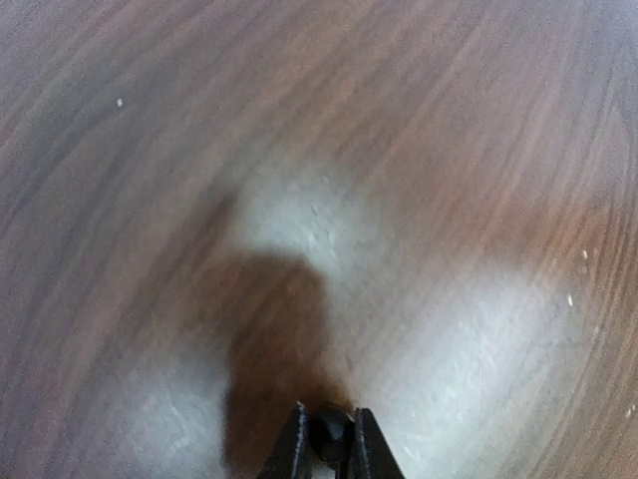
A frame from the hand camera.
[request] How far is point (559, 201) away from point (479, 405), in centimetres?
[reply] 8.7 centimeters
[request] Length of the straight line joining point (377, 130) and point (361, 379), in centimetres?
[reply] 8.2 centimeters
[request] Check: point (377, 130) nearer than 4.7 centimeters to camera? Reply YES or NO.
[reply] NO
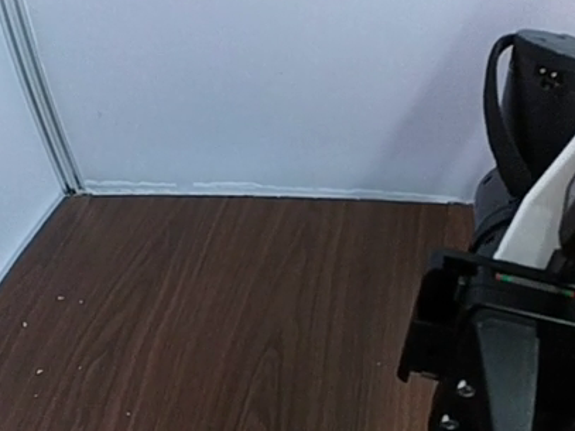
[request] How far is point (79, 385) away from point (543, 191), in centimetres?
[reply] 47.9 centimeters
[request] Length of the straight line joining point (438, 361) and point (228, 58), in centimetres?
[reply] 54.8 centimeters
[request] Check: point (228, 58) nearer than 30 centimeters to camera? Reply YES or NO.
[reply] NO
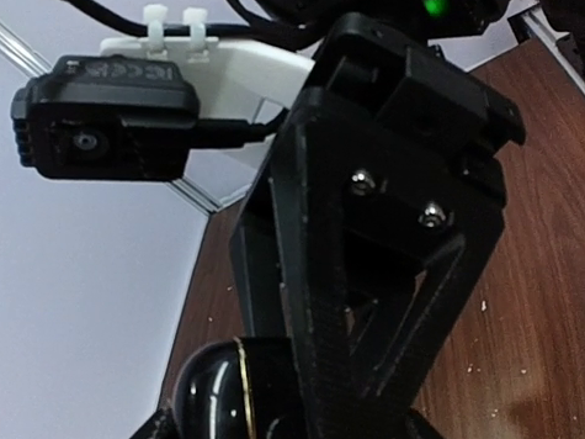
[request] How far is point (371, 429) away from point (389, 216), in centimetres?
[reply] 5.1 centimeters
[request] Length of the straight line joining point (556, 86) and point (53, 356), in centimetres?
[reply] 78.6 centimeters
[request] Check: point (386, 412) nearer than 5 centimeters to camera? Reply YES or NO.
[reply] NO
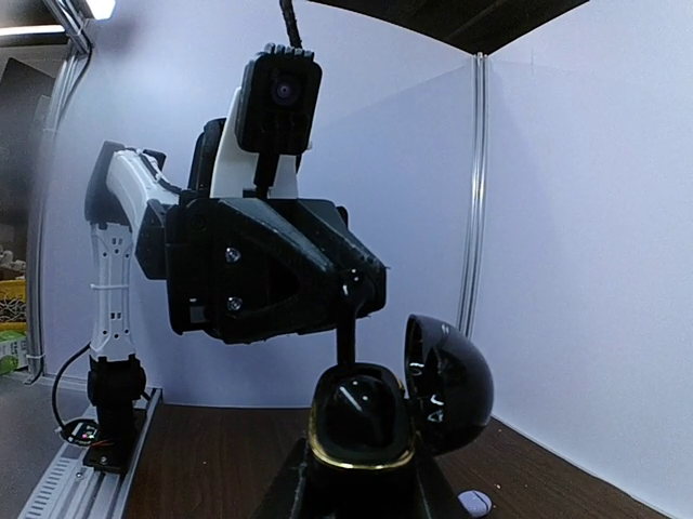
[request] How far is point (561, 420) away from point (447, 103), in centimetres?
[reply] 78.9 centimeters
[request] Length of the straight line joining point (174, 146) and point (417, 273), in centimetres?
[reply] 61.4 centimeters
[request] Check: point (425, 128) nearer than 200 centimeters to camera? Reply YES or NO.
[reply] YES
